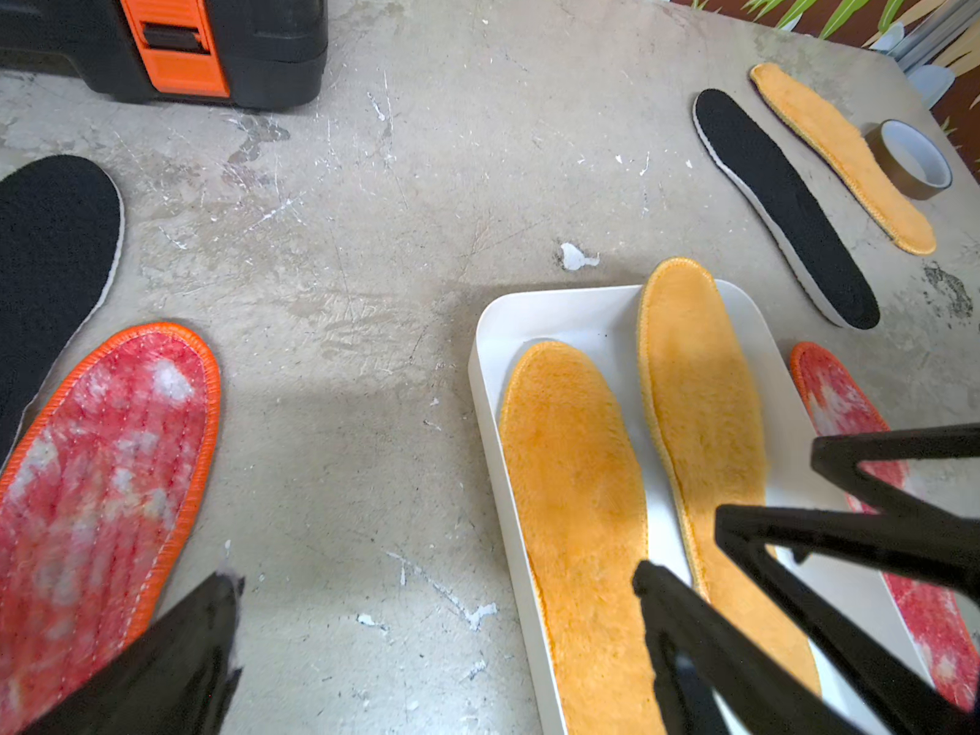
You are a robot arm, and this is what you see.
(1) Suppose you skip the fuzzy orange insole at (701, 399) except when it is nearer the camera than the black insole at (746, 151). Do you skip the fuzzy orange insole at (701, 399)?
Solution: No
(2) Sorting items by how far they are from the camera, closest first, does the black insole at (746, 151) come after the fuzzy orange insole at (701, 399)?
Solution: Yes
(3) With the camera held level facing north, which way from centre lies the fuzzy orange insole at (701, 399), west or east?
Solution: East
(4) If the wrist camera were remounted upside down, on which side of the gripper would the black insole at (746, 151) show up in its photos, left or right?
Solution: Left
(5) Measuring the gap starting at the black insole at (746, 151) and ending at the gripper, which direction would the ruler point, from the camera's view, left or right?
Solution: Left
